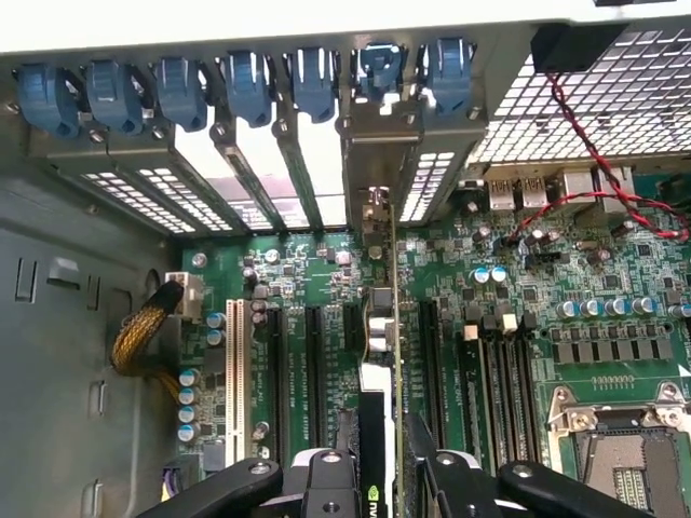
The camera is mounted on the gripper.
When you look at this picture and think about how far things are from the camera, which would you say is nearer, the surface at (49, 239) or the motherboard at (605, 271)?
The surface at (49, 239) is nearer.
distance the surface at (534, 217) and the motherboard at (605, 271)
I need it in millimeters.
roughly 64 mm
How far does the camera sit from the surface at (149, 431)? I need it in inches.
8.2 in.
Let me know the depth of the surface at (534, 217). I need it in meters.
I'd estimate 0.208 m.
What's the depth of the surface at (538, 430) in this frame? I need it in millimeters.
It's about 218 mm away.
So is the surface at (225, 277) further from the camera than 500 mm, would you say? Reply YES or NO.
NO.
